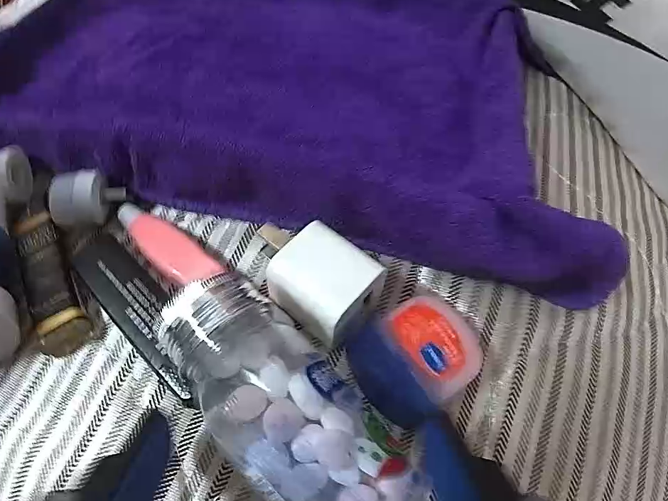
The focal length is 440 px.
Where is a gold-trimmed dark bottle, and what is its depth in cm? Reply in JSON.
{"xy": [49, 276], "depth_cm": 14.7}
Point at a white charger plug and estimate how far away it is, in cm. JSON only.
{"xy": [326, 283], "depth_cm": 12.5}
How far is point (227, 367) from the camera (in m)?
0.104
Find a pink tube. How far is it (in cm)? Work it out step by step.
Position in the image: (170, 247)
Opposite edges: (152, 266), (182, 231)
Apparent size = sqrt((182 - 152)^2 + (266 - 231)^2) = 46 px
Actual size: about 1.7 cm
Distance = focal length * actual size / apparent size = 440 * 1.7 / 46 = 16.3 cm
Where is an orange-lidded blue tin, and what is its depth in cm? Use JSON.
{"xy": [422, 354], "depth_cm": 12.2}
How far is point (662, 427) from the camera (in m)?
0.122
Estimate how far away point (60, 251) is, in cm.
15.4
